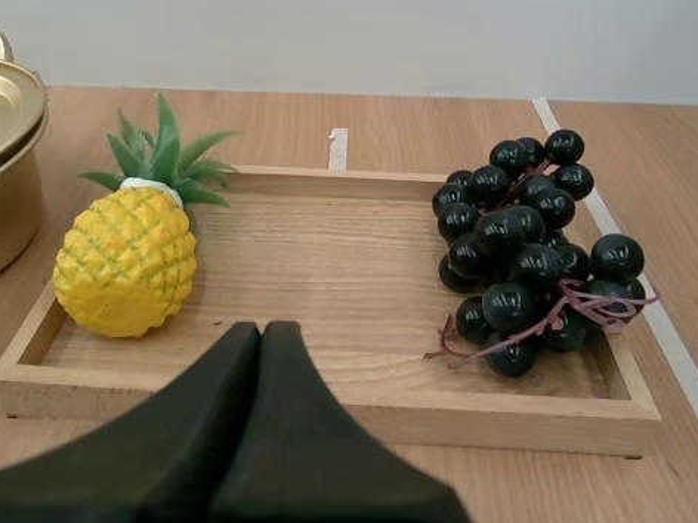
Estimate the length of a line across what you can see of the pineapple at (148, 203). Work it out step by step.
Actual span ≈ 10.8 cm
Edges: (91, 330), (180, 133)
Apparent span = √((180 − 91)² + (330 − 133)²) = 216 px
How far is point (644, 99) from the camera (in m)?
0.472
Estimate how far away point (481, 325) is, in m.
0.242
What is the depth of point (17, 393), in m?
0.231
